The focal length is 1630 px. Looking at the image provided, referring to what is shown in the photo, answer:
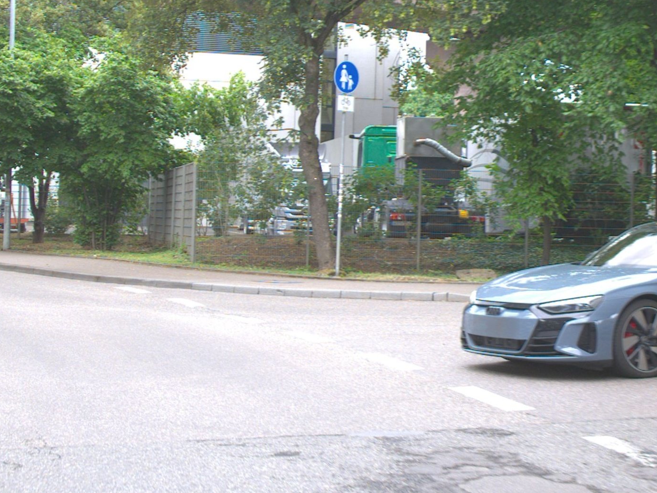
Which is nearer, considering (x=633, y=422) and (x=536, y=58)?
(x=633, y=422)

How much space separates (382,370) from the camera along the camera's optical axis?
15.4 meters

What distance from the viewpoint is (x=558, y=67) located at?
29.5 m

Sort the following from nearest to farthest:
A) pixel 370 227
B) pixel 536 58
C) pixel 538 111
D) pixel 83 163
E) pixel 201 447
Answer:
pixel 201 447, pixel 536 58, pixel 538 111, pixel 370 227, pixel 83 163

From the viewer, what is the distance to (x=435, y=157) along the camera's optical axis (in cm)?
4115

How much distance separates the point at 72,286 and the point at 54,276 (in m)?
3.18

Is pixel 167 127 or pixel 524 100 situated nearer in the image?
pixel 524 100

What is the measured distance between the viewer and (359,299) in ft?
83.9

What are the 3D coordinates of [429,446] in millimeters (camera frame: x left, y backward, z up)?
(-658, -10631, -1297)

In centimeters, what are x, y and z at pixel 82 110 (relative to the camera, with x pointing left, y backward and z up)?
(620, -4101, 341)

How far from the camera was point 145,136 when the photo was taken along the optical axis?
130 feet

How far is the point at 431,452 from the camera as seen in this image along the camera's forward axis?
10364 mm

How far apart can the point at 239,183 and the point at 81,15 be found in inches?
330

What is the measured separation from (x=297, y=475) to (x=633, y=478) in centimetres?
193

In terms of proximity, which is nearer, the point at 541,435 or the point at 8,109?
the point at 541,435

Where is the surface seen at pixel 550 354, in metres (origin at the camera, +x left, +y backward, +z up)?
(-1.96, -14.38, -0.94)

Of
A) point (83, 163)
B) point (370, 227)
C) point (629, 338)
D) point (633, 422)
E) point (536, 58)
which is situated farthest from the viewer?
point (83, 163)

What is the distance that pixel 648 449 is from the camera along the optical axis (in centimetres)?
1039

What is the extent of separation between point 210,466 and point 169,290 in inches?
695

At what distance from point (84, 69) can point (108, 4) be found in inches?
213

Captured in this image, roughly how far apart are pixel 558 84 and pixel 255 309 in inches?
337

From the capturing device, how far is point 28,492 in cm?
881

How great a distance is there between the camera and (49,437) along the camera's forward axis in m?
11.1
